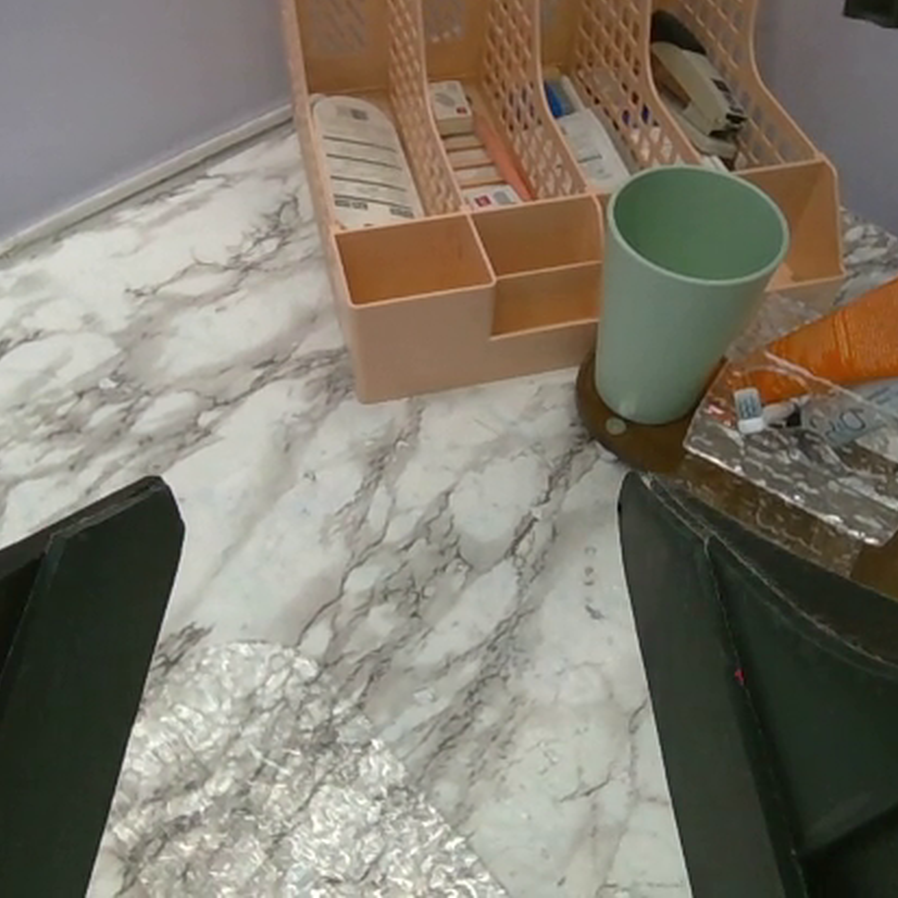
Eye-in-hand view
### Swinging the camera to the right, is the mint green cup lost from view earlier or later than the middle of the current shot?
later

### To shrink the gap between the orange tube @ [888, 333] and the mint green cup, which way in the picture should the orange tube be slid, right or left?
left

